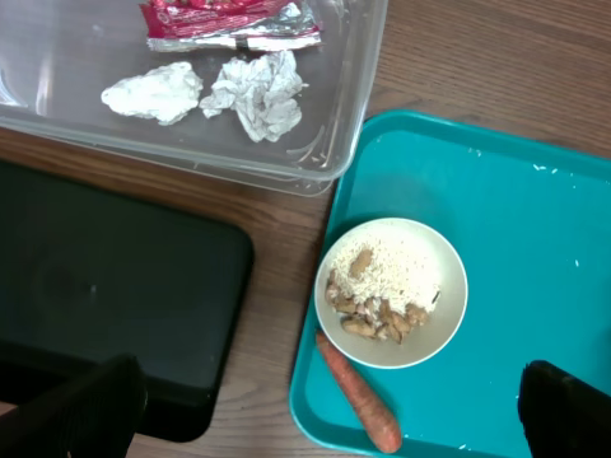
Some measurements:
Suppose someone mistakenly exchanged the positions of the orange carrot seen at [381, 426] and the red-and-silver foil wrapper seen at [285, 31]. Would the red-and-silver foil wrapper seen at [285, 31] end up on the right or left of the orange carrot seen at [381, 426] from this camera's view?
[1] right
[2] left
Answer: 1
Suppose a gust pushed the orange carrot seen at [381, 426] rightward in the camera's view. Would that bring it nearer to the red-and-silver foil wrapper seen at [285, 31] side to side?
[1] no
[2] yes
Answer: 1
